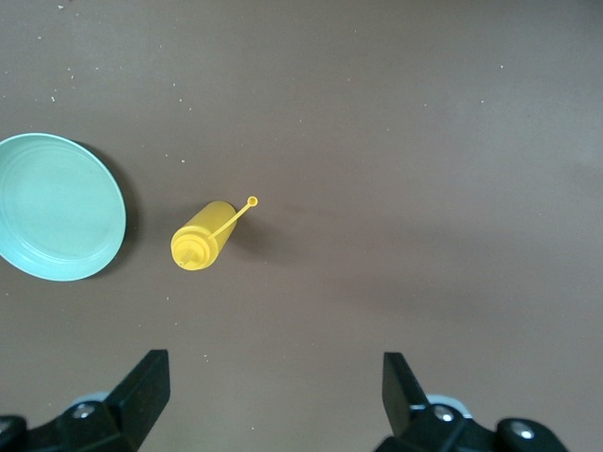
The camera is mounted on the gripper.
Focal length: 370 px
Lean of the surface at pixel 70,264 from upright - 56°
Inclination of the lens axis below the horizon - 75°
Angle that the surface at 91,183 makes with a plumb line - 86°
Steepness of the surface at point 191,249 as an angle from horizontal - 12°
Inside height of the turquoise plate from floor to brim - 2 cm
